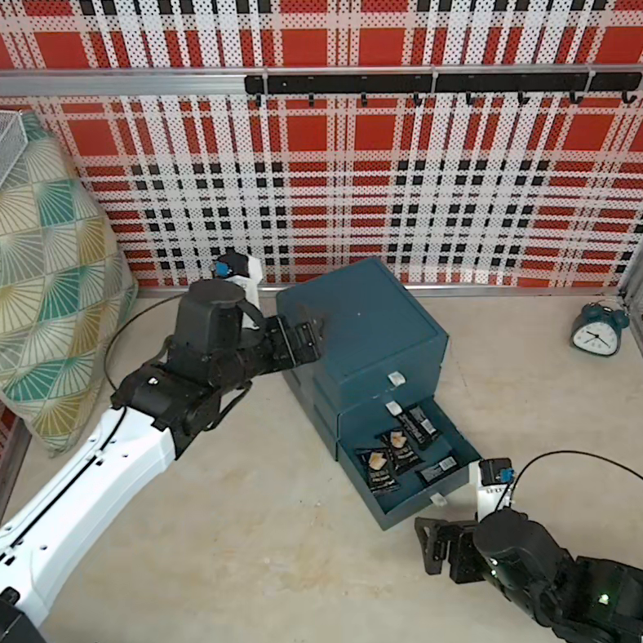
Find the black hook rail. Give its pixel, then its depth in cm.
(523, 84), 90.3 cm
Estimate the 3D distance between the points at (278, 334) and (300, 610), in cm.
43.2
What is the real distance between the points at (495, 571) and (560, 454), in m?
0.182
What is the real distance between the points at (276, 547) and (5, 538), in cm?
50.9
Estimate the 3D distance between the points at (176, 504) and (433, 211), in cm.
71.7
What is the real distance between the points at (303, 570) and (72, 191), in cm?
69.8
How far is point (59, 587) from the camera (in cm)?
45.7
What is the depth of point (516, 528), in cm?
59.3
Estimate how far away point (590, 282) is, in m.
1.267
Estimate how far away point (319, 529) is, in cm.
92.1
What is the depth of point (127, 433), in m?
0.520
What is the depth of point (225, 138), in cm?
102.2
